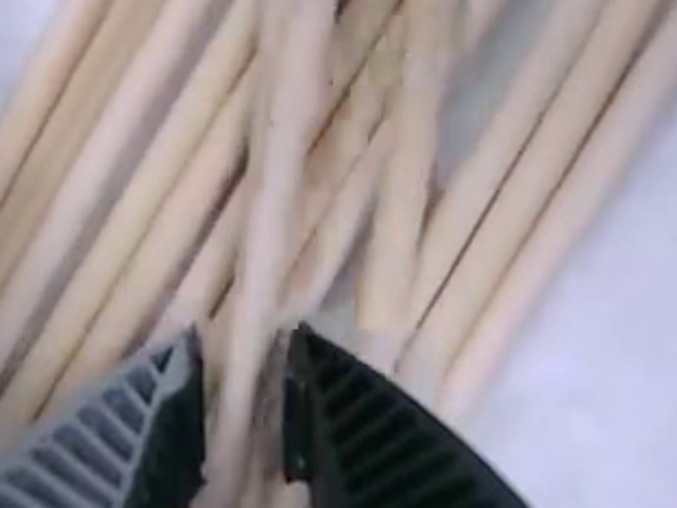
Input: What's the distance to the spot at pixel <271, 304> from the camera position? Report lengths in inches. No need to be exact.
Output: 5 inches
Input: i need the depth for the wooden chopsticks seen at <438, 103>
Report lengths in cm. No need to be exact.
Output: 13 centimetres
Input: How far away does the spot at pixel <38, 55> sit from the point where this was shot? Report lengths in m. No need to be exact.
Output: 0.13 metres
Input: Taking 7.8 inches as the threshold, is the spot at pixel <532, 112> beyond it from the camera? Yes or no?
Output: no
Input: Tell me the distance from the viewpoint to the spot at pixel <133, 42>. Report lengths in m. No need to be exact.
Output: 0.13 metres
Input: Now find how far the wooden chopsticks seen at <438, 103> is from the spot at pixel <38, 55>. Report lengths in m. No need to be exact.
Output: 0.05 metres
